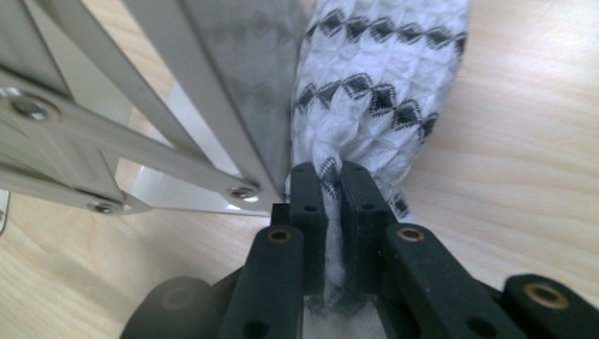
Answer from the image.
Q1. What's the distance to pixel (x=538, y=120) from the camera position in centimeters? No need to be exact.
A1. It's about 15 cm away.

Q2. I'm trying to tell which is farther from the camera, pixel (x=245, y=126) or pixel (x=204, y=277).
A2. I'd go with pixel (x=204, y=277).

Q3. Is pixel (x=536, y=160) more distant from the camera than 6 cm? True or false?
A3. True

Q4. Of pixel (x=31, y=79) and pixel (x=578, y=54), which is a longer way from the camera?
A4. Pixel (x=578, y=54) sits farther back.

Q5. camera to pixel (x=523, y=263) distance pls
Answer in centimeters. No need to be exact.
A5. Roughly 12 cm.

